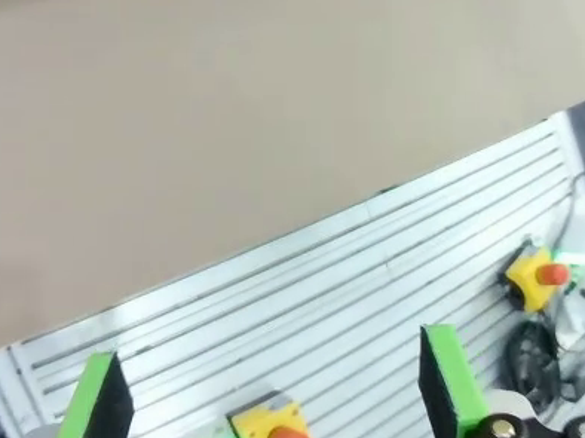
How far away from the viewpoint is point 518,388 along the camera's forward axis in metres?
0.805

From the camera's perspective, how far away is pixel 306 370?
67.4cm

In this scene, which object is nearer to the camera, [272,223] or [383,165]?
[272,223]

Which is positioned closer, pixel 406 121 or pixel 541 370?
pixel 406 121

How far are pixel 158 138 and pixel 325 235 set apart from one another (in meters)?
0.297

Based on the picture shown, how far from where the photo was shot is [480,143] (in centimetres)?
65.4

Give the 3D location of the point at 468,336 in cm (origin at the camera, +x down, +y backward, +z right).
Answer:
(18.4, -80.5, 27.6)

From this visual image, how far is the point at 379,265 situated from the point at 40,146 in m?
0.474

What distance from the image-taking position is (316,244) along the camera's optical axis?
692mm

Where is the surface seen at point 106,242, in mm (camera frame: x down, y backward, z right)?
(21, -441, -158)

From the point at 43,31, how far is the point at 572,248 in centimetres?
86.8

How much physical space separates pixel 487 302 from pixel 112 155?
633mm

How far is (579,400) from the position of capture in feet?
2.916

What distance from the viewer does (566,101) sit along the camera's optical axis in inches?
29.81

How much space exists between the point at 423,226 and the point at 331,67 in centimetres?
31.4

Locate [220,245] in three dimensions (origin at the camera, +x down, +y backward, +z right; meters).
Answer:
(0.025, -0.490, -0.065)

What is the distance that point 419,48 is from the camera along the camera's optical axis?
61.9cm

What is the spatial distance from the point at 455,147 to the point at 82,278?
1.460ft

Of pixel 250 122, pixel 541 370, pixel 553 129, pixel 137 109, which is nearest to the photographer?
pixel 137 109

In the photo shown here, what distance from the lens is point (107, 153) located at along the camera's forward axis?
0.446m

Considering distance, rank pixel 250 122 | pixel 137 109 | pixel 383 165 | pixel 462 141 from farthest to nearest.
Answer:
pixel 462 141 > pixel 383 165 > pixel 250 122 > pixel 137 109

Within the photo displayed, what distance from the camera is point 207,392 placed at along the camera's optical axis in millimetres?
611

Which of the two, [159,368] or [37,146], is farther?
[159,368]
